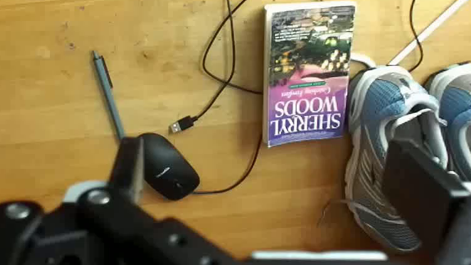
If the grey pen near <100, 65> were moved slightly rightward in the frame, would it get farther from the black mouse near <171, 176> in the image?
no
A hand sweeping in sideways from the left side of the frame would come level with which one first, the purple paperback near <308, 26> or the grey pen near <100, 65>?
the grey pen
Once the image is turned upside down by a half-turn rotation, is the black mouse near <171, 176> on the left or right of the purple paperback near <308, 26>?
right
